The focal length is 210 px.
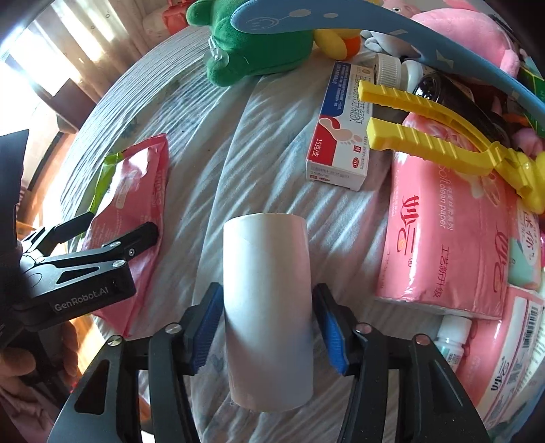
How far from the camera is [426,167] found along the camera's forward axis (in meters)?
0.08

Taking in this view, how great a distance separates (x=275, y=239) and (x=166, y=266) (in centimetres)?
8.9

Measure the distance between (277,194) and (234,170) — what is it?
1.48 inches

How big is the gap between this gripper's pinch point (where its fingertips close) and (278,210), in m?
0.05

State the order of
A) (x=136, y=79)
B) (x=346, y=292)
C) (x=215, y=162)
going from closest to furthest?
(x=346, y=292) < (x=215, y=162) < (x=136, y=79)

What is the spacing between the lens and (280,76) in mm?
164

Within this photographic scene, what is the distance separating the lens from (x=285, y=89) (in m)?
0.16

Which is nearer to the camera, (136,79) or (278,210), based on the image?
(278,210)

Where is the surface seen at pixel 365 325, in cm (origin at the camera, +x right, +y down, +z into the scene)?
(3.9, 3.9, 7.5)

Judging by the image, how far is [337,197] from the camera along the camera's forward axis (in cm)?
12.6

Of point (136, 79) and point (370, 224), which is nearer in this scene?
point (370, 224)

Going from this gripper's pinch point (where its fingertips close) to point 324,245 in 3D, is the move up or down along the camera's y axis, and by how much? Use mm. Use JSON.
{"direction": "up", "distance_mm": 28}

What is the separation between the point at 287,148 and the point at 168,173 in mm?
99

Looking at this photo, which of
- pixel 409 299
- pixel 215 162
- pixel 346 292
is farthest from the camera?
pixel 215 162

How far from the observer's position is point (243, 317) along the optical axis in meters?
0.09

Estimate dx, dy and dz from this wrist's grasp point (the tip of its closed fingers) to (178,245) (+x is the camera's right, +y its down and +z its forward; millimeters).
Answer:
(-66, -27, 9)

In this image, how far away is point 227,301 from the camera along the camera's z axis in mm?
97

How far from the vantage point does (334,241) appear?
0.12m

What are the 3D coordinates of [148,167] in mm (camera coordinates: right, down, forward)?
(-93, -49, 137)

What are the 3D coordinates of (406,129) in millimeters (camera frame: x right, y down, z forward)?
(57, -43, 67)

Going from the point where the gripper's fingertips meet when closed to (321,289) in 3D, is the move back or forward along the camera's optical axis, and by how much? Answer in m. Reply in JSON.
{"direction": "back", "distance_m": 0.025}

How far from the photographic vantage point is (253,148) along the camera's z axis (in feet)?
0.49

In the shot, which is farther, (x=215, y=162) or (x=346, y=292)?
(x=215, y=162)

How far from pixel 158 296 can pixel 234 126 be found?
0.15m

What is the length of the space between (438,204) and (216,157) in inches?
5.86

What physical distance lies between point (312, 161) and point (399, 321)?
4.50 inches

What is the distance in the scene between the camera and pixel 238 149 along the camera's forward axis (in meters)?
0.15
